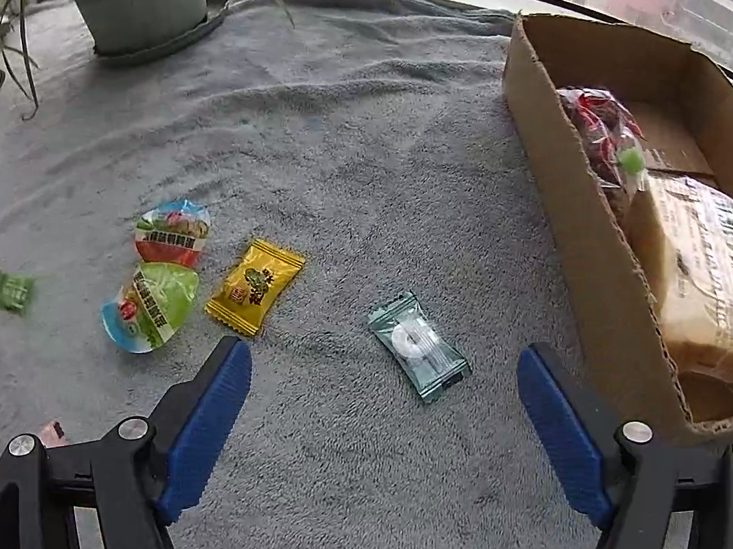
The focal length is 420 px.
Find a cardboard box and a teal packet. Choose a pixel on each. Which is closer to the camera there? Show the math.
Cardboard box: at (549, 131), depth ≈ 19.4 cm
Teal packet: at (418, 345), depth ≈ 17.2 cm
Comparison: 17.2 < 19.4
Closer: teal packet
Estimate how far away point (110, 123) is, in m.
0.273
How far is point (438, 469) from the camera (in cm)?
14.6
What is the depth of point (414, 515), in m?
0.135
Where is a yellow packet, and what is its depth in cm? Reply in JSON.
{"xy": [253, 288], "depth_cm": 18.3}
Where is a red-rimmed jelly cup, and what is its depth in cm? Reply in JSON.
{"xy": [172, 233], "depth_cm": 19.1}
